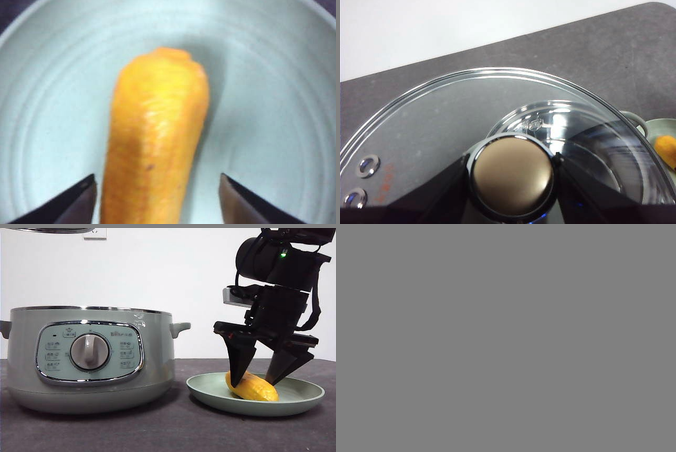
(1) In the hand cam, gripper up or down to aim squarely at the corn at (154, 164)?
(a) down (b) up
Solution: b
